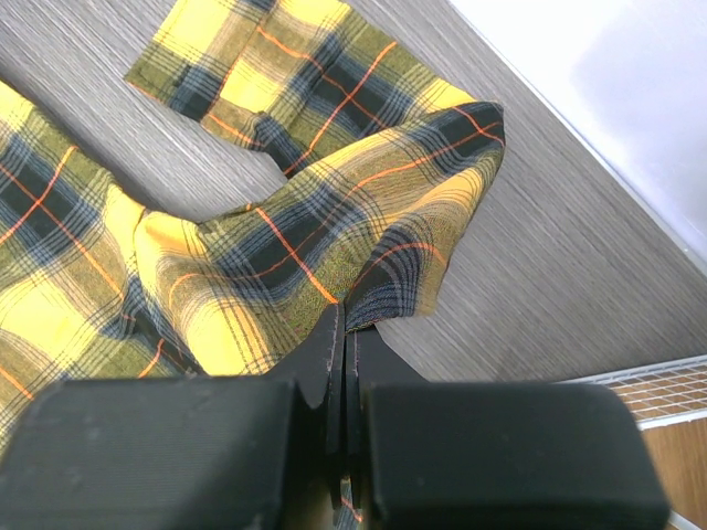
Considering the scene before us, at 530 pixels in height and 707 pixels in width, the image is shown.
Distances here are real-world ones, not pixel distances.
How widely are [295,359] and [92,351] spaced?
0.232m

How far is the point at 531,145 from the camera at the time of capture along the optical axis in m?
0.308

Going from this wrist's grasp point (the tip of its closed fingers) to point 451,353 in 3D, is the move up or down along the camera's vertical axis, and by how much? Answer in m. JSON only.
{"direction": "down", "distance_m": 0.043}

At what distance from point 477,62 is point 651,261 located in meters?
0.190

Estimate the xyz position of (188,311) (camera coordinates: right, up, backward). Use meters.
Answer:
(-0.082, -0.023, -0.212)

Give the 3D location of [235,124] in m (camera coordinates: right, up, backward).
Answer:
(-0.081, 0.095, -0.293)

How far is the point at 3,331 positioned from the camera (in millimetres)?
268

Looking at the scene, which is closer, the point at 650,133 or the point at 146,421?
the point at 146,421

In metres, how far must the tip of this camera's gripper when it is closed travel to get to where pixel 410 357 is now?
0.158

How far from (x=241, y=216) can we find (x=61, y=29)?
0.183 meters

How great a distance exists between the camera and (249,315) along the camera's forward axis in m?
0.208

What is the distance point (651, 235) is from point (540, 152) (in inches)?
3.97

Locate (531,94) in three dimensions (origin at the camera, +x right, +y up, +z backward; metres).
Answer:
(0.127, 0.123, -0.310)

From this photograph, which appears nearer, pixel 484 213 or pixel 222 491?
pixel 222 491

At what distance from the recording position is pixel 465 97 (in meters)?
0.294

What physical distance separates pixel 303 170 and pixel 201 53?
113 mm

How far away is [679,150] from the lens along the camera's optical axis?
0.898 ft

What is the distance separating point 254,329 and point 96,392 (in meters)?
0.168

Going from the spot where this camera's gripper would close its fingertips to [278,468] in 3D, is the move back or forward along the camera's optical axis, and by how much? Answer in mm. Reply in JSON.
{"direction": "back", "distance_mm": 113}

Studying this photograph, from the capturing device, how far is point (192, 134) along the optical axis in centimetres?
29.3

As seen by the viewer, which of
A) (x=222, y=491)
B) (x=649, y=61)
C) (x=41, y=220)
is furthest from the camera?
(x=41, y=220)

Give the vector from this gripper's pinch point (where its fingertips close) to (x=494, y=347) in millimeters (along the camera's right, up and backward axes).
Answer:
(99, -39, -150)

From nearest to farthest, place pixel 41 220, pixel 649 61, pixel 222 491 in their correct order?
pixel 222 491 < pixel 649 61 < pixel 41 220

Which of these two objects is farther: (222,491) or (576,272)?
(576,272)

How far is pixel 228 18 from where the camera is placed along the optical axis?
29.4 centimetres

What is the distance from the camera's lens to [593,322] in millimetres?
304

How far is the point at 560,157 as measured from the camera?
0.309 m
